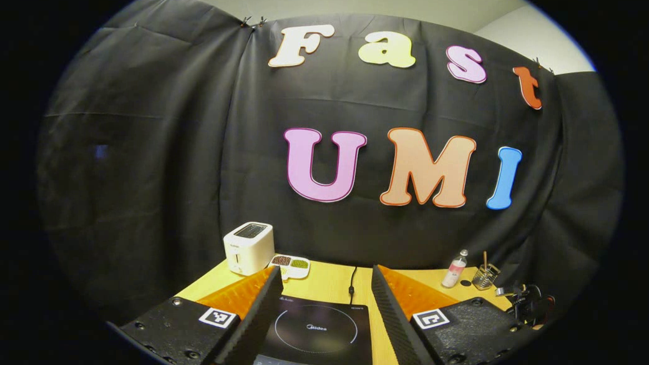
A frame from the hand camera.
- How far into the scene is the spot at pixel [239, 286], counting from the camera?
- About 4.1 inches.
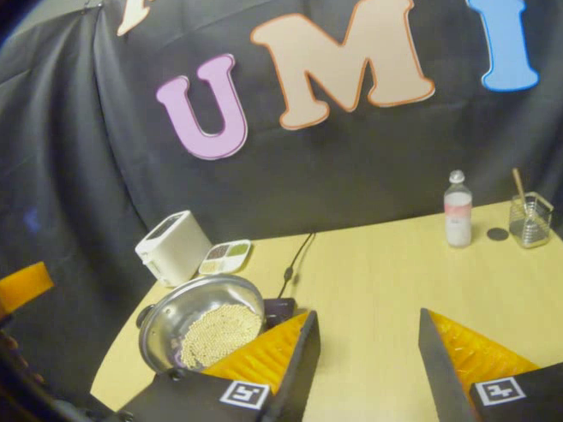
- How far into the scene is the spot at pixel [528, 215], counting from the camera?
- About 15.2 inches.
